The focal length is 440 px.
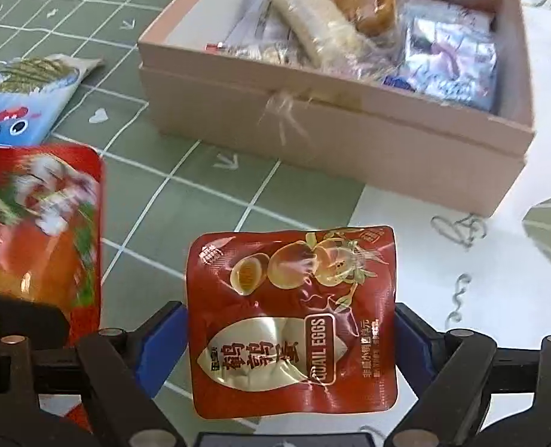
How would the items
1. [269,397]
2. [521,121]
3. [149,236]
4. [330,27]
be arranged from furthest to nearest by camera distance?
[330,27] → [149,236] → [521,121] → [269,397]

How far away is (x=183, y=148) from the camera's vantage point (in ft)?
0.84

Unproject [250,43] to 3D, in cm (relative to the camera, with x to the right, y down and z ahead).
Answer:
(-1.7, -12.1, 28.6)

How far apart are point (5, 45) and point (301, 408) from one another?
1.321 ft

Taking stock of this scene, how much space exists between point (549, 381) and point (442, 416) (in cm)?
2.4

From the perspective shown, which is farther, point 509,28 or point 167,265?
point 509,28

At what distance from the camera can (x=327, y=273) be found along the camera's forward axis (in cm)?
13.7

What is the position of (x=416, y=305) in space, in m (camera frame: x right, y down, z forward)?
(0.066, 0.039, 0.201)

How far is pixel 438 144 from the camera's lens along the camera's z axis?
0.19 metres

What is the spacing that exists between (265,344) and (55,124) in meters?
0.23

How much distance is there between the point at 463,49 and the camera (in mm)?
245

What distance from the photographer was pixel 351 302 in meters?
0.13

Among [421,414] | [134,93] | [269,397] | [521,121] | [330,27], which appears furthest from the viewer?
[134,93]

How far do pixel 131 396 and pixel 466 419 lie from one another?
0.182ft

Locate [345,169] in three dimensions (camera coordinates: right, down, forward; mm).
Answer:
(37, -29, 234)

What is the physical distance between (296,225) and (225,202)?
0.131 feet

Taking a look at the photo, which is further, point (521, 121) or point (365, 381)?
point (521, 121)

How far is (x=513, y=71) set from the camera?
21.8 centimetres

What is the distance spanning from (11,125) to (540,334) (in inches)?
12.93

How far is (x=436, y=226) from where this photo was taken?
223mm

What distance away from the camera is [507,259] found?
209 mm

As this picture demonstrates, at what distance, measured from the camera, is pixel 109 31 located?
329mm
